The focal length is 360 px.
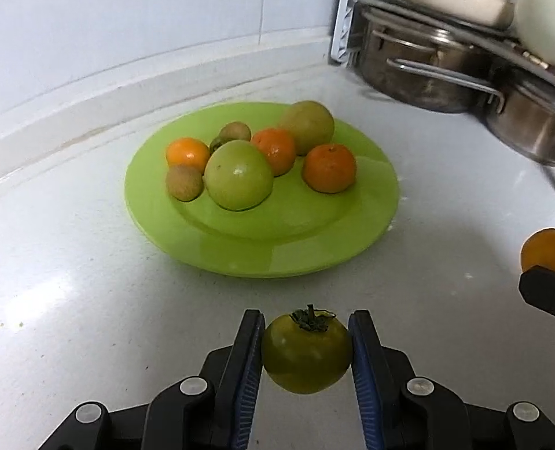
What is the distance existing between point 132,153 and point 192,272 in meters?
0.164

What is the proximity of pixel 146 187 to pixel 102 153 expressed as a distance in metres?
0.106

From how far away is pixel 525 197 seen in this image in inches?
12.58

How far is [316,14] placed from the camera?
0.464 metres

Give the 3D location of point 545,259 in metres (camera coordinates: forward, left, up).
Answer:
(0.130, -0.123, -0.016)

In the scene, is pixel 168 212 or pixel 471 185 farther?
pixel 471 185

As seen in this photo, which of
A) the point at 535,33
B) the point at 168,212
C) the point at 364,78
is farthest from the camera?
the point at 364,78

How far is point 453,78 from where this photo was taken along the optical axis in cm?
35.8

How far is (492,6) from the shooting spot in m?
0.323

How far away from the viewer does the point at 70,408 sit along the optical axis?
0.158 m

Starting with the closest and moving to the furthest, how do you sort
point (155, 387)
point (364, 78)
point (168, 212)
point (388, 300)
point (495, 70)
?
1. point (155, 387)
2. point (388, 300)
3. point (168, 212)
4. point (495, 70)
5. point (364, 78)

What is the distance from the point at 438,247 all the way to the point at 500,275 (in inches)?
2.29

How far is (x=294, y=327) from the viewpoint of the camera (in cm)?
10.7

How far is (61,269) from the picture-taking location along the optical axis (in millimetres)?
225

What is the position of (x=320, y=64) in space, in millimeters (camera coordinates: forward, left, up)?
(515, -64, 251)

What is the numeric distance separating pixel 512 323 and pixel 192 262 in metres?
0.227

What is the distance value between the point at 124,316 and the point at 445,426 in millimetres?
197

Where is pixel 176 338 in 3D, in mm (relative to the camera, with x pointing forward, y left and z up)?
(198, 61, -67)

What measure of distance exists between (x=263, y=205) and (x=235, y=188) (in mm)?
37

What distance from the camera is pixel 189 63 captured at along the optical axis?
1.259ft

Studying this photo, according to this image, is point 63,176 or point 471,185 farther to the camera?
point 471,185

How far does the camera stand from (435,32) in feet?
1.157

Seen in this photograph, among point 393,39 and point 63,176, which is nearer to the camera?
point 63,176
